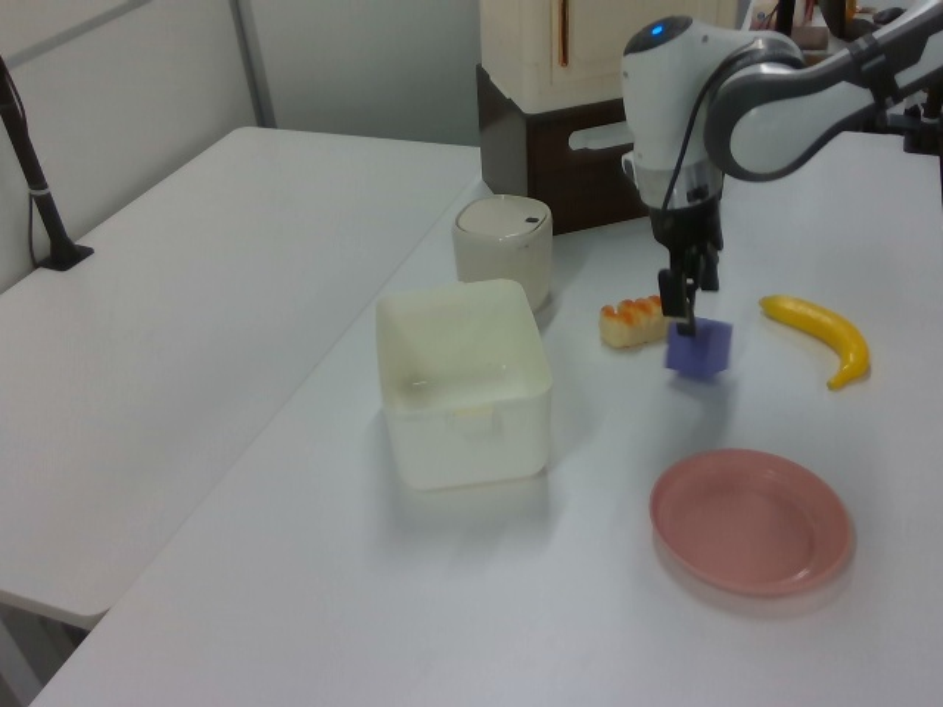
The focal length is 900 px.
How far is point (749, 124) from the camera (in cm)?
79.3
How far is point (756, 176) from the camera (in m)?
0.827
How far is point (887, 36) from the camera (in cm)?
75.7
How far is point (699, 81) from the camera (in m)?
0.877
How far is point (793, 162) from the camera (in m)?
0.813
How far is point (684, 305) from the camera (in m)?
0.994
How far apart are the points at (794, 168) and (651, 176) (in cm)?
15.7
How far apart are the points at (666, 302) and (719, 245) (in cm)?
13.7
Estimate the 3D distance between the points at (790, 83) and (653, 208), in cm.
23.1
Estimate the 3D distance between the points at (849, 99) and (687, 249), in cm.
25.0
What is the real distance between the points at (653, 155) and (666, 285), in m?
0.147
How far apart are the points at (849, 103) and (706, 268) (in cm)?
33.0
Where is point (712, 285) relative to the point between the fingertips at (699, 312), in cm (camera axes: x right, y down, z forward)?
2.0, -3.5, 1.6
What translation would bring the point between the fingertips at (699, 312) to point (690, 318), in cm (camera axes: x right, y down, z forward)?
-2.3, 0.9, -4.9
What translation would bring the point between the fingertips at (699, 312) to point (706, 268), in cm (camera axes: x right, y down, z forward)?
1.0, -5.4, 0.5
